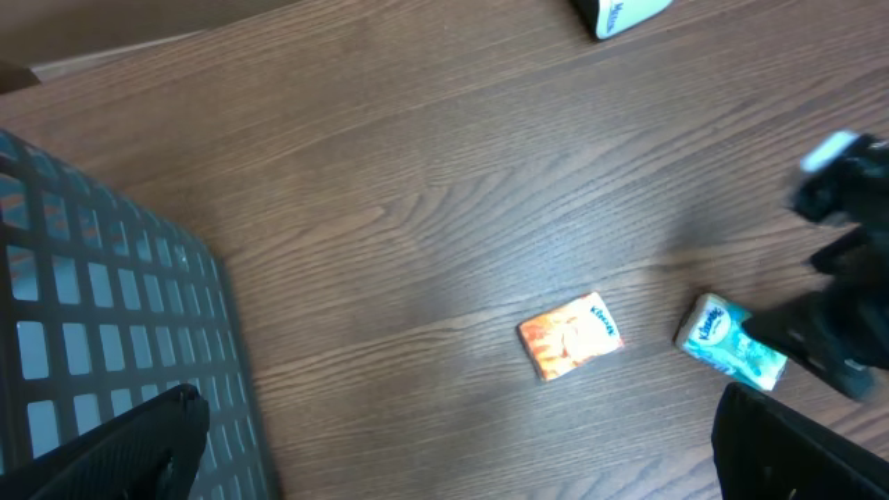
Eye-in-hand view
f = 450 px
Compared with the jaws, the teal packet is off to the right.
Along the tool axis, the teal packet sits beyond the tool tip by 9 inches.
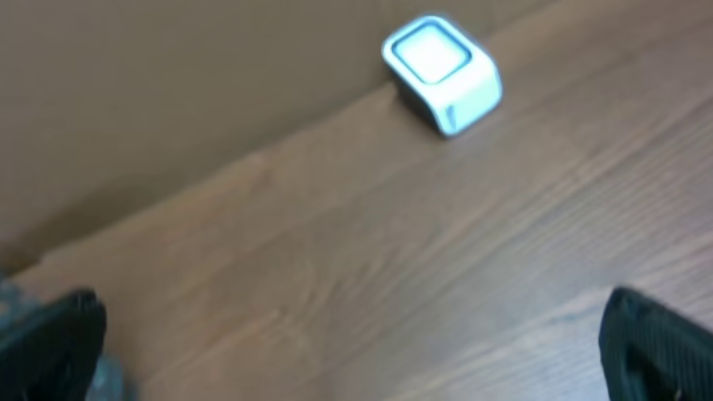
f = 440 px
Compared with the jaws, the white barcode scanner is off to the right.
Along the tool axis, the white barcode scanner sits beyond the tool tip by 17 inches.
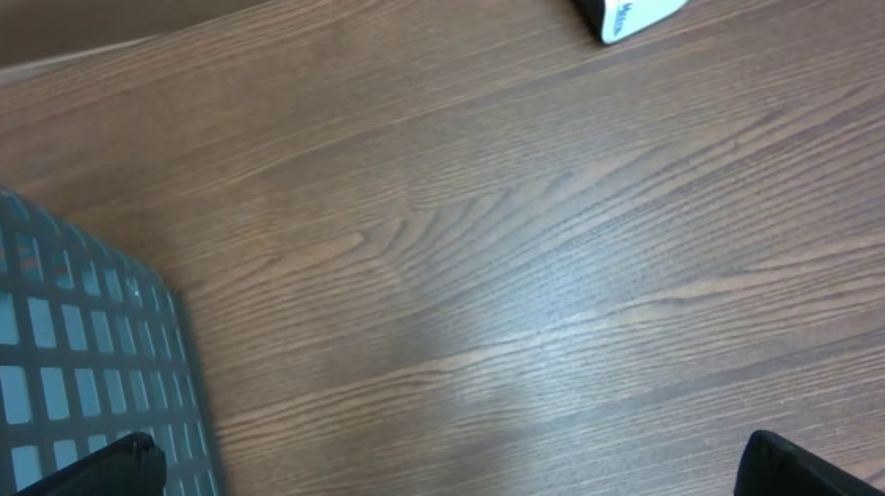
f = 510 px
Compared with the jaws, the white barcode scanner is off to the right.
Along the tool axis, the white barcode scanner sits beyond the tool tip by 16 inches.
